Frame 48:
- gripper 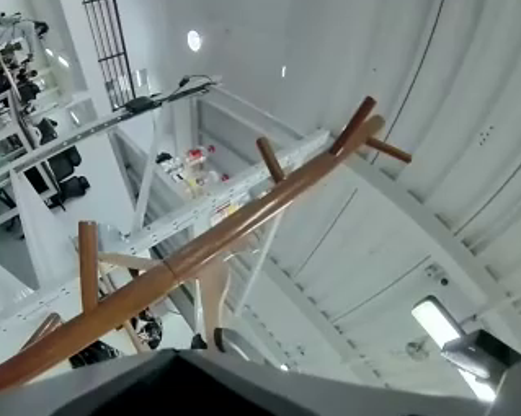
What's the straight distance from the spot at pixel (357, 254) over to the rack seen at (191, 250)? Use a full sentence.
The spot at pixel (357, 254) and the rack seen at (191, 250) sit about 226.4 cm from each other.

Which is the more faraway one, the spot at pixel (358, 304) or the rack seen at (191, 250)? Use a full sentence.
Looking at the spot at pixel (358, 304) and the rack seen at (191, 250), the one further back is the spot at pixel (358, 304).

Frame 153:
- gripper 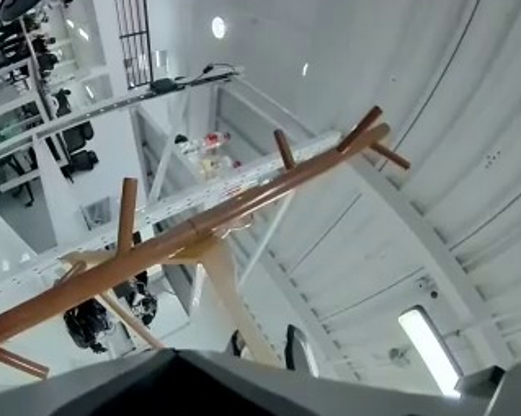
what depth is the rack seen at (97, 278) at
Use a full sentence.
The camera sees the rack seen at (97, 278) at a depth of 21.8 cm.

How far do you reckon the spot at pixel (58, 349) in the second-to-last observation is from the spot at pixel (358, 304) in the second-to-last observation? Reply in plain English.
Straight-line distance, the spot at pixel (58, 349) in the second-to-last observation to the spot at pixel (358, 304) in the second-to-last observation: 276.4 cm.

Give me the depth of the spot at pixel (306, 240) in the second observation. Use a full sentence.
The spot at pixel (306, 240) in the second observation lies at roughly 279.3 cm from the camera.

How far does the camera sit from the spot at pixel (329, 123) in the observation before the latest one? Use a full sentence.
The distance from the camera to the spot at pixel (329, 123) in the observation before the latest one is 189.5 cm.

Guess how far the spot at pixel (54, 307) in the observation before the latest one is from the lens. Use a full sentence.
The photo places the spot at pixel (54, 307) in the observation before the latest one at a depth of 39.1 cm.

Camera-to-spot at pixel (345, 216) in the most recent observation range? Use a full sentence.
The z-distance from the camera to the spot at pixel (345, 216) in the most recent observation is 225.1 cm.

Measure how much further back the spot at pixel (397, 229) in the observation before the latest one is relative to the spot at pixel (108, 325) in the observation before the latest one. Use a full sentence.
How much farther the spot at pixel (397, 229) in the observation before the latest one is than the spot at pixel (108, 325) in the observation before the latest one from the camera: 168.1 cm.

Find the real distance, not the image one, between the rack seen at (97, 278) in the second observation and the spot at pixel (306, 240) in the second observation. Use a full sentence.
The direct distance between the rack seen at (97, 278) in the second observation and the spot at pixel (306, 240) in the second observation works out to 267.7 cm.

